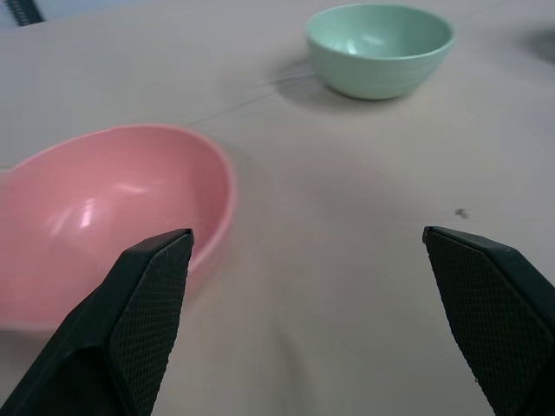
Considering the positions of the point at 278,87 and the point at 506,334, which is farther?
the point at 278,87

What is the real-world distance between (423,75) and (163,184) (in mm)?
234

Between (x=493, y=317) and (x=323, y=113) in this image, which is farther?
(x=323, y=113)

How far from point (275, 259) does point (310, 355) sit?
0.062m

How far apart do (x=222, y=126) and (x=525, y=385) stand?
293mm

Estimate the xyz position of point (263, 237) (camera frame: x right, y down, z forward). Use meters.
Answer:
(-0.009, 0.018, 0.222)

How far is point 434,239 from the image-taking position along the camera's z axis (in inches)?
3.87

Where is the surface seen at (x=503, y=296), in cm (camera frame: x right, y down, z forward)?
(4.5, 1.7, 6.7)

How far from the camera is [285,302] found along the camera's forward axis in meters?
0.191

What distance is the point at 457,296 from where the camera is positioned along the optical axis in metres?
0.084

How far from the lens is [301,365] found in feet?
0.546

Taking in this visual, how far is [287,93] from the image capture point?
0.351m

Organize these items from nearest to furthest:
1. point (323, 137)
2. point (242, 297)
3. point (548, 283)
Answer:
point (548, 283) → point (242, 297) → point (323, 137)

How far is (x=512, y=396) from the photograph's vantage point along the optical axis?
6.4cm

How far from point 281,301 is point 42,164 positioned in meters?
0.176

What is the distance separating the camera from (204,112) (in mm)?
335

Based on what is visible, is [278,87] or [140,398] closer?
[140,398]

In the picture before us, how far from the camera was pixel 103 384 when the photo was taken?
0.186ft

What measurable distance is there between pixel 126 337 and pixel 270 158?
23.0cm

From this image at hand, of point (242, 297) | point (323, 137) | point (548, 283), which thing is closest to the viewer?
point (548, 283)

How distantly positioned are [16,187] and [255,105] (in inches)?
8.28

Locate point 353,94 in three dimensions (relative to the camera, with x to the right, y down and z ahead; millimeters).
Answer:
(70, -106, 316)

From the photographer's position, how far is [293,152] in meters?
0.283
